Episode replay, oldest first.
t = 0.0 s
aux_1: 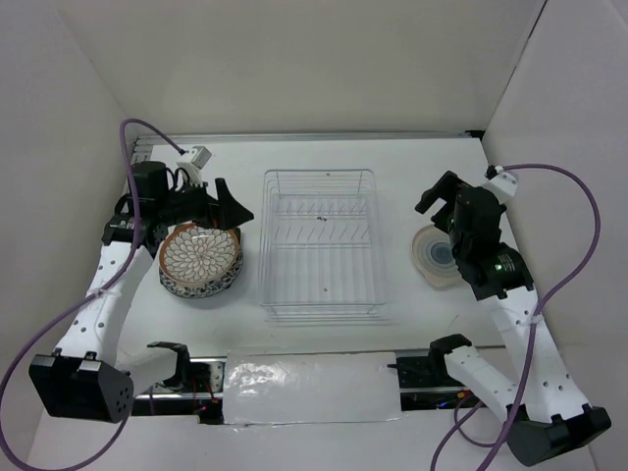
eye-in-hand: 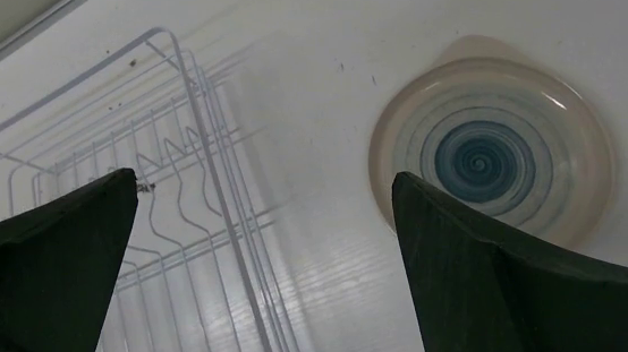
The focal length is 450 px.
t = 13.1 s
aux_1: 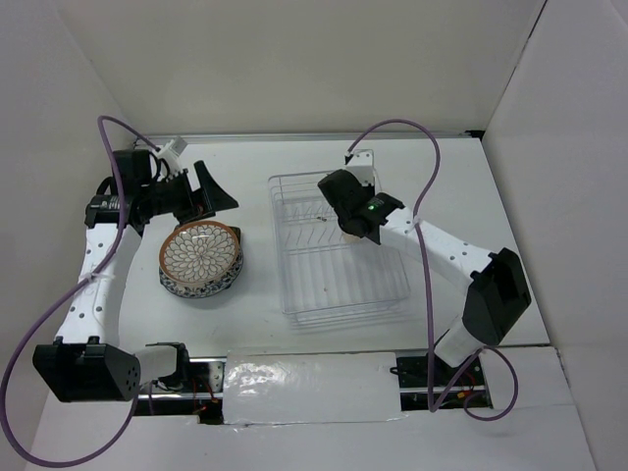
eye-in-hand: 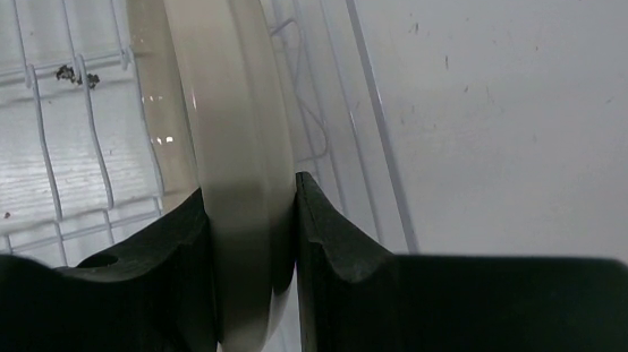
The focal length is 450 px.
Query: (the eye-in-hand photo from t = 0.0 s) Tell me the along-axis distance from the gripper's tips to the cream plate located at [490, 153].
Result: roughly 14.7 centimeters
